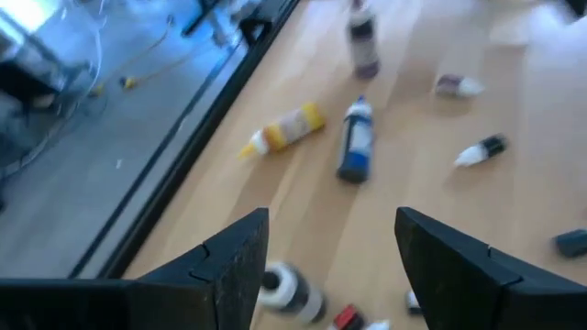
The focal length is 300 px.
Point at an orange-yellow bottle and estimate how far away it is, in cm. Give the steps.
Location: (304, 120)
Endpoints: (239, 156), (319, 112)
Span in pixels = √((319 − 239)² + (156 − 112)²) = 91 px
Real span ≈ 11.8 cm
Depth = focal length × real span / span in pixels = 300 × 11.8 / 91 = 38.9 cm
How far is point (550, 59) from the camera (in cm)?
34.6
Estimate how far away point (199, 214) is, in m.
0.382
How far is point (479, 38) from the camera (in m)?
0.400
